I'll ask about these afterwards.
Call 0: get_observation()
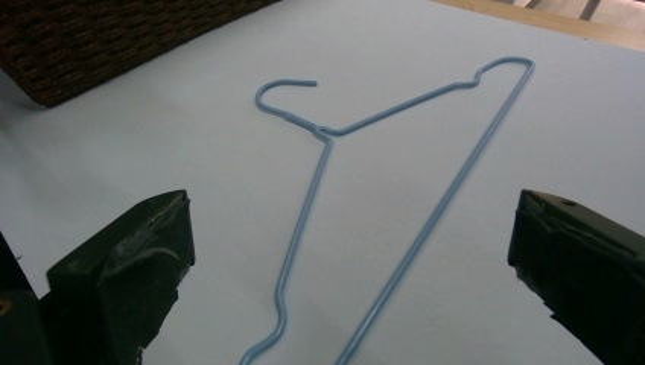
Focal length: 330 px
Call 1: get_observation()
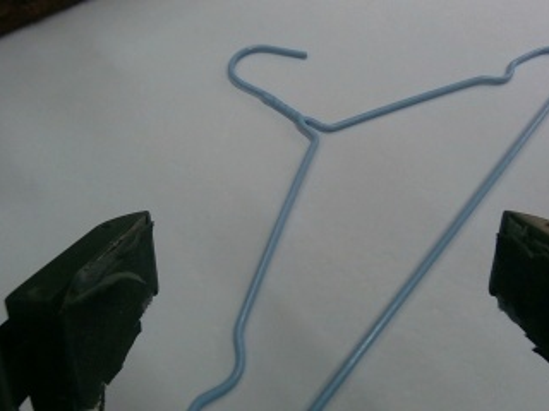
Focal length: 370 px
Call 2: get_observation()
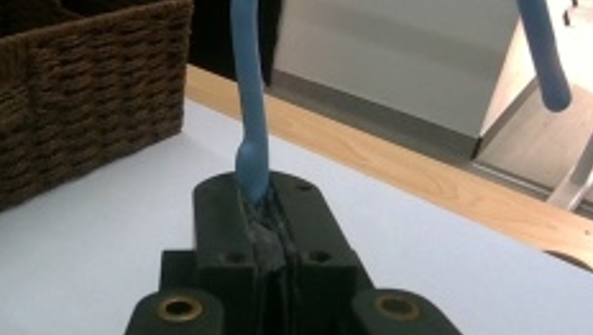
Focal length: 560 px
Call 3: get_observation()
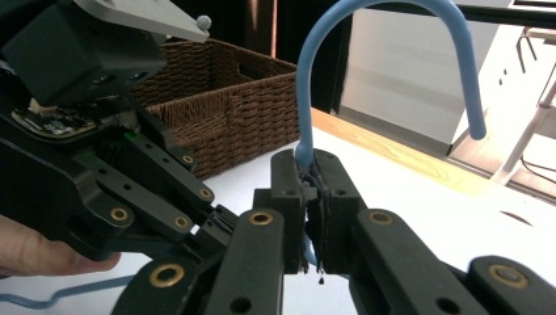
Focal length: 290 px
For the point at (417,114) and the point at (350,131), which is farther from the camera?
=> point at (417,114)
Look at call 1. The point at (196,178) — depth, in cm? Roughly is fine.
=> 23
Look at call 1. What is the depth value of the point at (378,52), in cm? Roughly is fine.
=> 29
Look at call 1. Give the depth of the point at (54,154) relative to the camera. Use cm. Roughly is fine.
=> 24
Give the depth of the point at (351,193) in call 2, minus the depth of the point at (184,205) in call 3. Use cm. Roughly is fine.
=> 29
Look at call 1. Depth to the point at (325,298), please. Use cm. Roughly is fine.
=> 19
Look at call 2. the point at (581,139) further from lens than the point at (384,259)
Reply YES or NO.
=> YES
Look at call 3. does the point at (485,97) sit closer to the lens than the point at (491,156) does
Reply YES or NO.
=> NO
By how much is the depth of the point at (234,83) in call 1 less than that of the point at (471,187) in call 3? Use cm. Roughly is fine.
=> 14
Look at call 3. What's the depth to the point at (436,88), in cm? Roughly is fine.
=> 155
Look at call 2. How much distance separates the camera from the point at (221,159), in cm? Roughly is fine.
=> 45
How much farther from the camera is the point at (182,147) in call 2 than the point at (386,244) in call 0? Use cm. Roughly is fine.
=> 25
